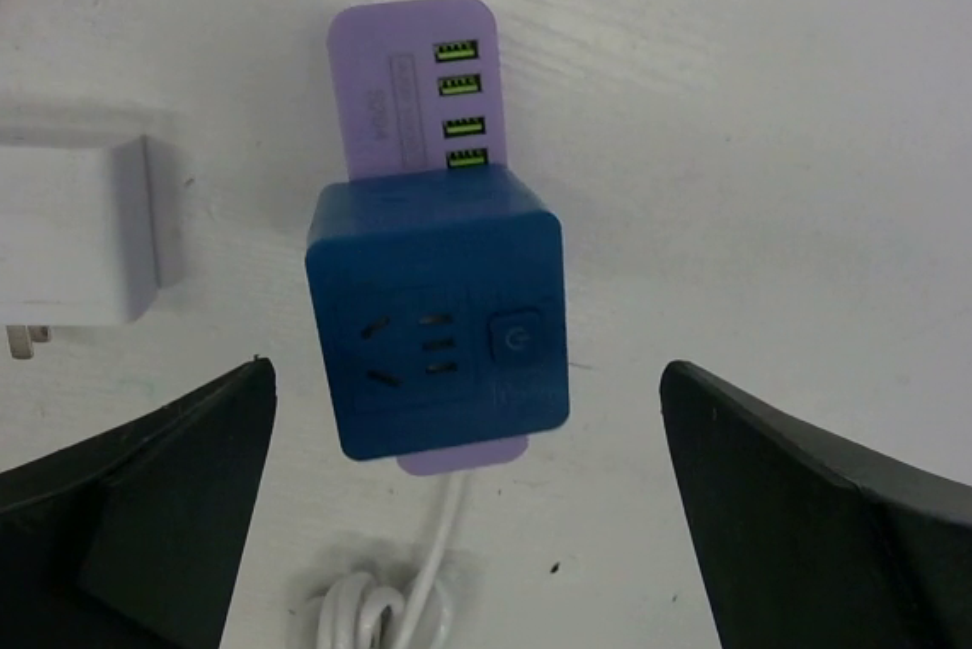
Once the photo is flipped top to bottom, which side of the frame holds the white plug, right or left?
A: right B: left
B: left
For a person facing the camera, which one is on their left, the purple socket strip or the white plug?
A: the purple socket strip B: the white plug
A: the purple socket strip
